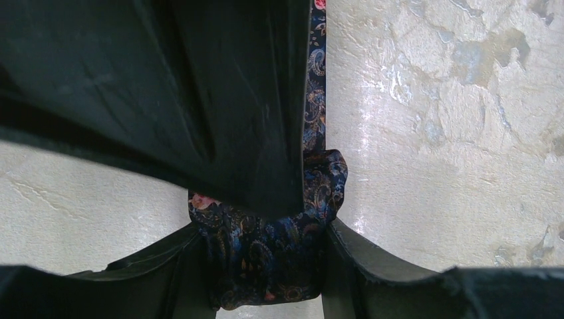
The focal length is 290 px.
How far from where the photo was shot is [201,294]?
99 millimetres

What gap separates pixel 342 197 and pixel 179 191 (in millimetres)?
87

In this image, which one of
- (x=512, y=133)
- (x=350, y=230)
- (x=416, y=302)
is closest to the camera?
(x=416, y=302)

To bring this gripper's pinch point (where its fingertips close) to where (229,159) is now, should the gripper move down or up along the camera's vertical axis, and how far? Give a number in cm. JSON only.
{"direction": "up", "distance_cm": 2.5}

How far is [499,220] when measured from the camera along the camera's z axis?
172mm

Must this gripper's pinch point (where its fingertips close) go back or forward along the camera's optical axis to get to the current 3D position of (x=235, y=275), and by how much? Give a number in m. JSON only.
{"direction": "back", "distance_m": 0.036}

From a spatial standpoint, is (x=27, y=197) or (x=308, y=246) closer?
(x=308, y=246)

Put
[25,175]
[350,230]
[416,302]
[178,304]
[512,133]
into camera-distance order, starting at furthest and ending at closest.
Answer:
[512,133], [25,175], [350,230], [178,304], [416,302]

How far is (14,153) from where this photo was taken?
5.75 inches

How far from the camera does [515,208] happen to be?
0.172m

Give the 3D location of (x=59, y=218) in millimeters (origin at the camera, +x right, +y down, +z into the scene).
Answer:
(-120, 31, 150)

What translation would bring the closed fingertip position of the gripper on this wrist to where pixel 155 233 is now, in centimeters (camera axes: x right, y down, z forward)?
(-6.4, 1.5, 0.7)

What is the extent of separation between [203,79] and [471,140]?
16.2cm

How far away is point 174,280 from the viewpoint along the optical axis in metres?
0.075

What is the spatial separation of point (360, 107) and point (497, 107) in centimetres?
8.3

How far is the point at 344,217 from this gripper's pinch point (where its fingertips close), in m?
0.045

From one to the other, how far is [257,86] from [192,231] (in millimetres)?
58

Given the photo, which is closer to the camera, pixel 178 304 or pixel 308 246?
pixel 178 304

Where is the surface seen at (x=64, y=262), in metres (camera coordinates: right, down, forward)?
(-0.118, 0.055, 0.152)

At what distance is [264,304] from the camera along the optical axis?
117 millimetres

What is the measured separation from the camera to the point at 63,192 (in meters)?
0.150

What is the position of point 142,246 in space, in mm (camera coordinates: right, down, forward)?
(-78, 47, 155)

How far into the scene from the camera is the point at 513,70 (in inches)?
6.53

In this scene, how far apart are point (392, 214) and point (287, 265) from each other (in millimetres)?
81

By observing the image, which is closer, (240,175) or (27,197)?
(240,175)

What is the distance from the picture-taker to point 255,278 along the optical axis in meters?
0.113

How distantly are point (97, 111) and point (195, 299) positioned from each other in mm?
64
